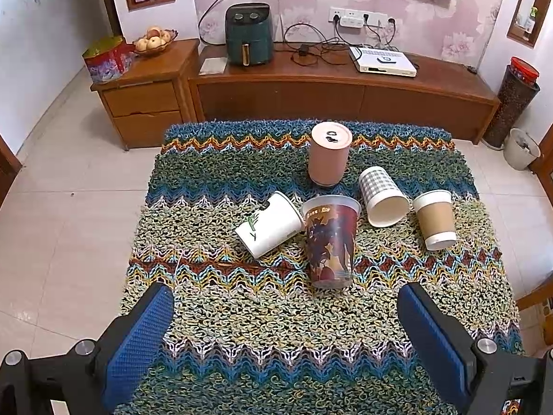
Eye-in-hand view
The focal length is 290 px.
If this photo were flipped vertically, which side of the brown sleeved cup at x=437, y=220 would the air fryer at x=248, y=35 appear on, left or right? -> left
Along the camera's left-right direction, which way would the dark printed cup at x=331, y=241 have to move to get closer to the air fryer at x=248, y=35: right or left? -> left
